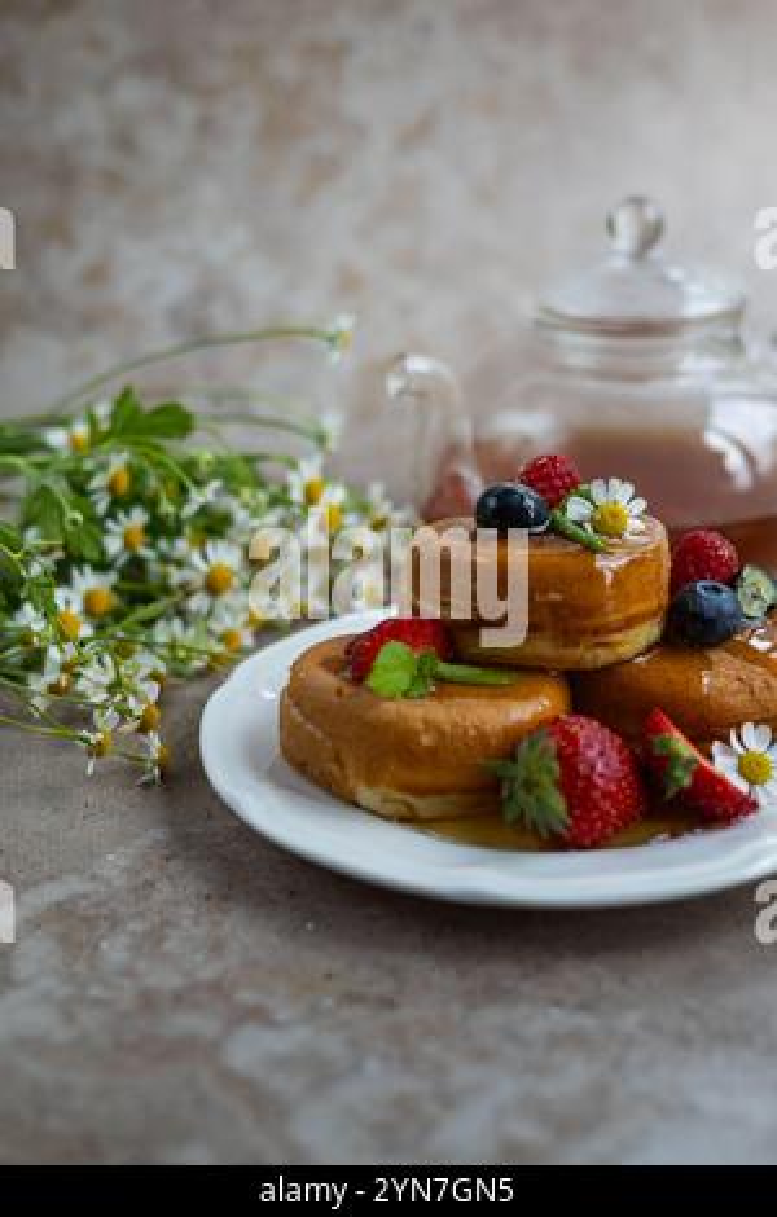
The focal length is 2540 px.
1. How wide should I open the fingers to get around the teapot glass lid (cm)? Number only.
6.8
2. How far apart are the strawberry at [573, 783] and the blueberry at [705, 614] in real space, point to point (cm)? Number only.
7.6
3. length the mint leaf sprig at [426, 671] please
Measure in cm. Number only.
3.9
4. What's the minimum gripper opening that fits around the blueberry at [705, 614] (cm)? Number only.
1.9
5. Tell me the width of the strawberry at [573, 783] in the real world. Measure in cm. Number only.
3.3
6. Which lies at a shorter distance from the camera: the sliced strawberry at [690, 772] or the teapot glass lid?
sliced strawberry
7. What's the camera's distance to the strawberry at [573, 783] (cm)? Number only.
67.4
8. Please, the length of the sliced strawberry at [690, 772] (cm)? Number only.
3.5
